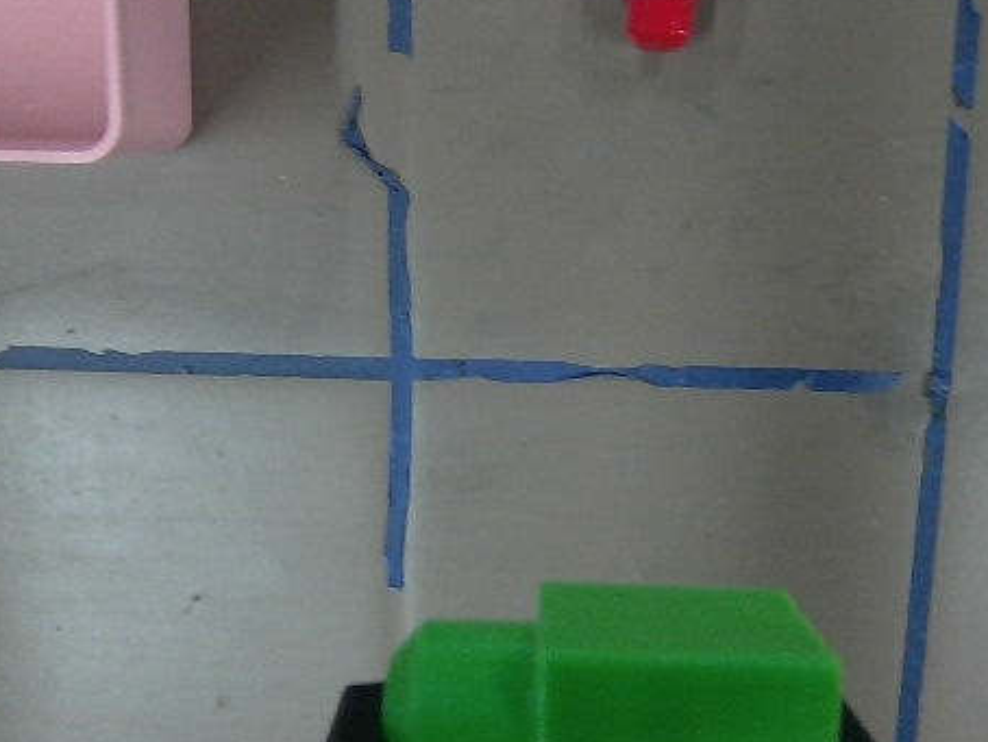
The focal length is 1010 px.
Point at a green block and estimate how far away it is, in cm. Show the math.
Location: (656, 727)
Endpoints: (388, 737), (836, 737)
Size in pixels = 836 - 388 = 448 px
Actual size ≈ 5.8 cm
Distance from the camera = focal length * actual size / size in pixels = 1010 * 5.8 / 448 = 13.1 cm
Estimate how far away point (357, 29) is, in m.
0.427
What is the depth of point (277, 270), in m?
0.444
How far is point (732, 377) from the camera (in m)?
0.449
